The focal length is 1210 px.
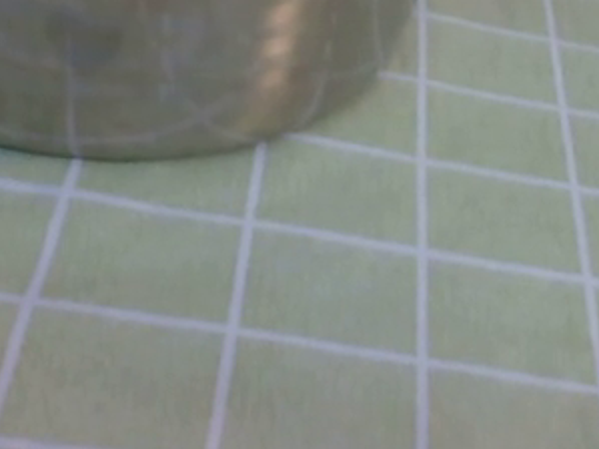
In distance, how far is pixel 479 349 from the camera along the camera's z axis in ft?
1.03

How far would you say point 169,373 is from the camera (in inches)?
11.45

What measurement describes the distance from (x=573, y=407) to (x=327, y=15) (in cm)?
12.3

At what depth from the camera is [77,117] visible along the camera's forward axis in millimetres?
324

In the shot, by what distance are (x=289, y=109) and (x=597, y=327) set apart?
106 mm

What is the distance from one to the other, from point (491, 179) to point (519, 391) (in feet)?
0.27

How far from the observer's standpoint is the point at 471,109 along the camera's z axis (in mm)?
389

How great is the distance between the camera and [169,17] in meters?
0.30

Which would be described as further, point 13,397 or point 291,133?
point 291,133

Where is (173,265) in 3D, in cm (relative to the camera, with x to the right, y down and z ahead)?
(-3.2, 1.1, 31.7)

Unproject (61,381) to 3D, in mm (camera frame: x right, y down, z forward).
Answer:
(-54, 36, 285)

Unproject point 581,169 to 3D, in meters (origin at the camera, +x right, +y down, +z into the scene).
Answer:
(0.089, -0.017, 0.376)

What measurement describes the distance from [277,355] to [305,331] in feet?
0.04

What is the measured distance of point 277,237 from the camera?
1.084 feet

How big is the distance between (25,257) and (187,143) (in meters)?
0.06

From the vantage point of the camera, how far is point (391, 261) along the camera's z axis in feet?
1.09

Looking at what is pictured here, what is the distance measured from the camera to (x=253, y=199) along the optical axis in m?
0.34

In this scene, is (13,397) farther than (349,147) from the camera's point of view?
No

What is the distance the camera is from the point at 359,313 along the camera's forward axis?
315 mm
